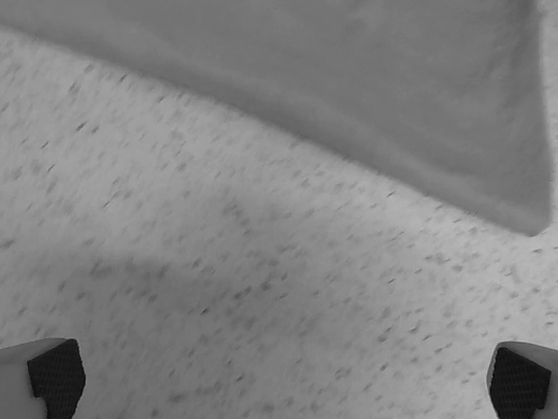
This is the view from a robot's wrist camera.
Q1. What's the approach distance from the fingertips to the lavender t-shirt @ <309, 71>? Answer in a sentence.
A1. To be level with the lavender t-shirt @ <309, 71>, the gripper must still advance 15.5 cm.

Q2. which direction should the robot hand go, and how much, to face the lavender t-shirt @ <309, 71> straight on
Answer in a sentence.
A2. The lateral and vertical move bringing the gripper in line with the lavender t-shirt @ <309, 71> is 1.3 cm to the right and 3.8 cm up.

